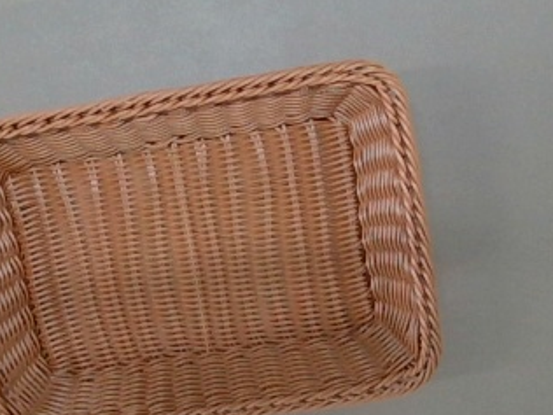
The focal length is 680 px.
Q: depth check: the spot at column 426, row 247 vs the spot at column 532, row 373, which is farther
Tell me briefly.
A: I'd go with the spot at column 532, row 373.
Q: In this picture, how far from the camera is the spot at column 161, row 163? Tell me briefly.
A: I'd say 20.7in.
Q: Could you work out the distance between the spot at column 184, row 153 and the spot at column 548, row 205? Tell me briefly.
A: Close to 11.4in.
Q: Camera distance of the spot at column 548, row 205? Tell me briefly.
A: The depth is 22.0in.
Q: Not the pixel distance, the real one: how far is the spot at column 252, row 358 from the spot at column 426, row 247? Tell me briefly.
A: Roughly 6.4in.
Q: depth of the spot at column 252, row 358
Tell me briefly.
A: About 21.3in from the camera.
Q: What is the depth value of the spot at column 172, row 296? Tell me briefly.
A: 21.3in.
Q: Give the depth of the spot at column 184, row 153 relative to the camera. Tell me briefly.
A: The depth is 20.7in.
